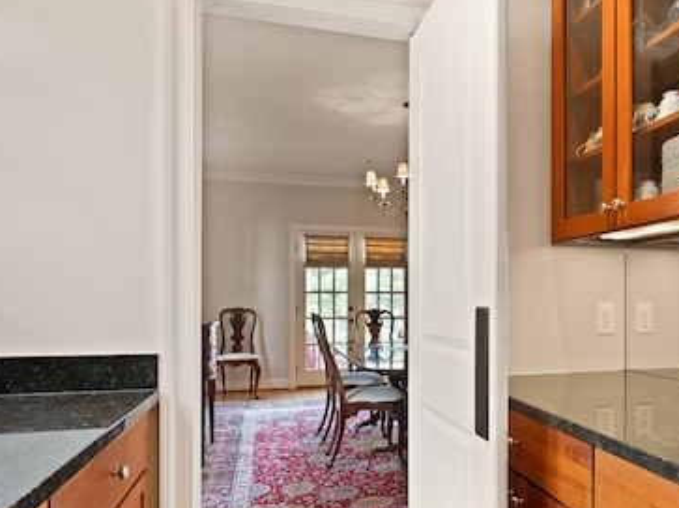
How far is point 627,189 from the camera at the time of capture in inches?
53.9

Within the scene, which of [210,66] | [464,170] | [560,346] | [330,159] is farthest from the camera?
[330,159]

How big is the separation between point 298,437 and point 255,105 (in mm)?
2625

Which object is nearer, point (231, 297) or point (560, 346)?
point (560, 346)

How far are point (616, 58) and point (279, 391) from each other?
227 inches

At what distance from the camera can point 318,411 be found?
5.25 metres

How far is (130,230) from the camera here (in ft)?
5.55

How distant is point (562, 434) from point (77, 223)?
4.67ft

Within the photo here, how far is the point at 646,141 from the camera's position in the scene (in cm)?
134

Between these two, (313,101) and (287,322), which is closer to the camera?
(313,101)

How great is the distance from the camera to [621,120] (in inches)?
54.9

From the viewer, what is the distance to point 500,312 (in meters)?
1.11

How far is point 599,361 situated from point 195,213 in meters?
1.36

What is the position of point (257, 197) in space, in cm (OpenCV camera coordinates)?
(-92, -65, 680)

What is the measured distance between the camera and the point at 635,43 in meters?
1.38

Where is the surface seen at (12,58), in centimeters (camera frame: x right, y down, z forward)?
(-86, -52, 171)

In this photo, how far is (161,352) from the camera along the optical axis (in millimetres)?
1659

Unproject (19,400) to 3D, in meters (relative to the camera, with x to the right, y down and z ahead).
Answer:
(-0.81, 0.39, 1.54)

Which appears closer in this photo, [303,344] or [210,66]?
[210,66]

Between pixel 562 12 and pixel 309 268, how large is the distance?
5.36m

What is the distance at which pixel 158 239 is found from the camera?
5.55ft

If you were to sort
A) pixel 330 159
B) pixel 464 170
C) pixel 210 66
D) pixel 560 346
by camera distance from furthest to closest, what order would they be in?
pixel 330 159, pixel 210 66, pixel 560 346, pixel 464 170

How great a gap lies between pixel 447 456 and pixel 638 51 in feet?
4.01
